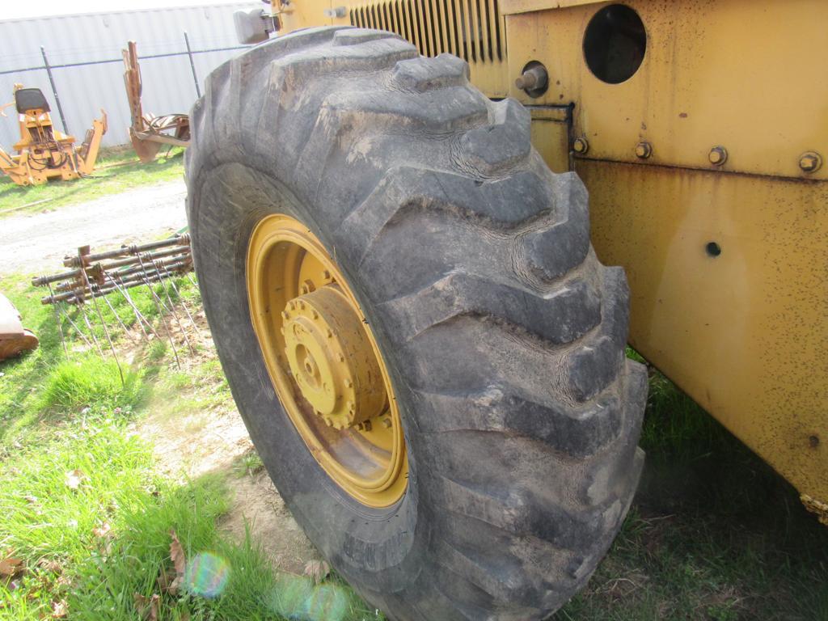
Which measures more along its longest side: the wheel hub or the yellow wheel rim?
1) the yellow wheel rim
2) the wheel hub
1
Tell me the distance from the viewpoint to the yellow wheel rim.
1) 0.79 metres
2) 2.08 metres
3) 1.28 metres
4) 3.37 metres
2
